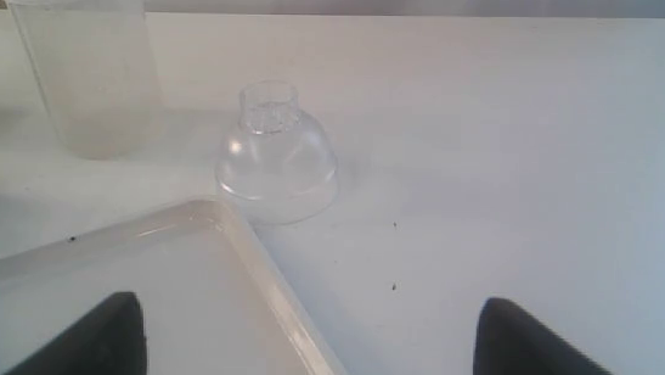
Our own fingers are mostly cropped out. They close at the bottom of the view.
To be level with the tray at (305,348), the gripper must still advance 16.1 cm.
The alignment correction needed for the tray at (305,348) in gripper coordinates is 0.1 cm to the right and 10.7 cm down.
